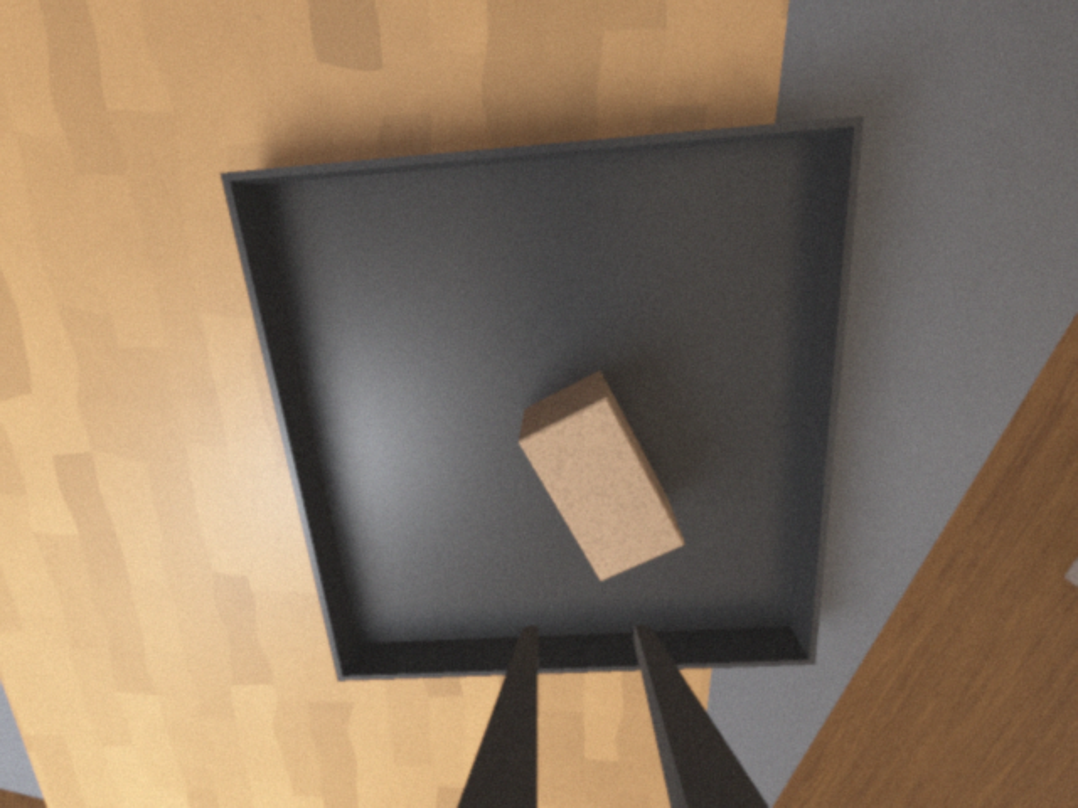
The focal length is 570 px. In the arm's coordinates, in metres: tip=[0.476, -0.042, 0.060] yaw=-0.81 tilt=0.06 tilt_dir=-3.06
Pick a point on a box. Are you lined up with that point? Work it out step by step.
Box: at (598, 477)
Spot straight below the gripper: (576, 475)
Gap right in the image: about 0.008 m
Gap up in the image: about -0.001 m
Image right, in the arm's axes = (cos(yaw), sin(yaw)) = (cos(-0.81), sin(-0.81)) = (0.689, -0.724)
Image up, in the arm's axes = (-sin(yaw), cos(yaw)) = (0.724, 0.689)
Move = gap right * image right + gap up * image up = 0.008 * (0.689, -0.724) + (-0.001) * (0.724, 0.689) = (0.005, -0.006) m
Target = tip + move = (0.476, -0.042) + (0.005, -0.006) = (0.481, -0.048) m
Length of the move = sqrt(0.005^2 + (-0.006)^2) = 0.008 m
Lined up (within 0.02 m)? 0.008 < 0.02, so yes
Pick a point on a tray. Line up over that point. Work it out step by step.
Tray: at (521, 313)
Spot straight below the gripper: (576, 475)
Gap right in the image: about -0.022 m
Gap up in the image: about 0.053 m
Image right, in the arm's axes = (cos(yaw), sin(yaw)) = (cos(-0.81), sin(-0.81)) = (0.689, -0.724)
Image up, in the arm's axes = (-sin(yaw), cos(yaw)) = (0.724, 0.689)
Move = gap right * image right + gap up * image up = -0.022 * (0.689, -0.724) + 0.053 * (0.724, 0.689) = (0.023, 0.052) m
Target = tip + move = (0.476, -0.042) + (0.023, 0.052) = (0.499, 0.010) m
Length of the move = sqrt(0.023^2 + 0.052^2) = 0.057 m
Lined up already (within 0.02 m)? 0.057 >= 0.02, so no
